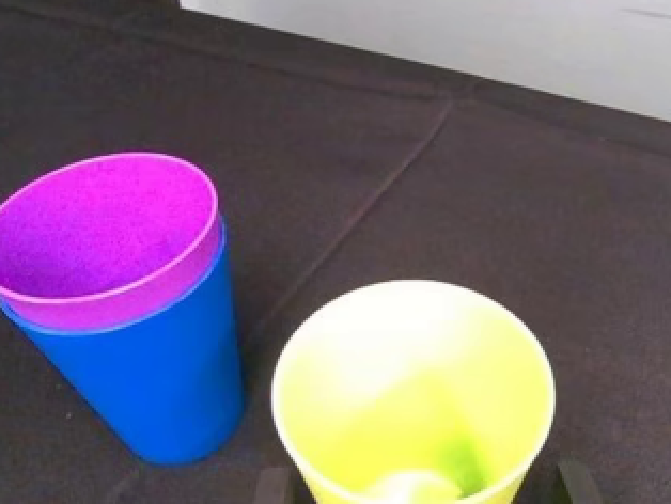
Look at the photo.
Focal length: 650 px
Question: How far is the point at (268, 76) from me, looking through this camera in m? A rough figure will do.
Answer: 0.44 m.

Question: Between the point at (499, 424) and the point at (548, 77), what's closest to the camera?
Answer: The point at (499, 424).

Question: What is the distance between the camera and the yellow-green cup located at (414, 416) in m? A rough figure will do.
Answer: 0.20 m.

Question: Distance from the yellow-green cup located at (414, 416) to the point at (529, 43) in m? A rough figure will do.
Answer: 0.56 m.

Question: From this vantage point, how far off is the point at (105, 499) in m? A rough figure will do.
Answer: 0.22 m.

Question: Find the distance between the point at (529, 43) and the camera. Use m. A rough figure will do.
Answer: 0.66 m.

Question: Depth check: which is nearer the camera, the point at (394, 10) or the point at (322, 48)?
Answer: The point at (322, 48).

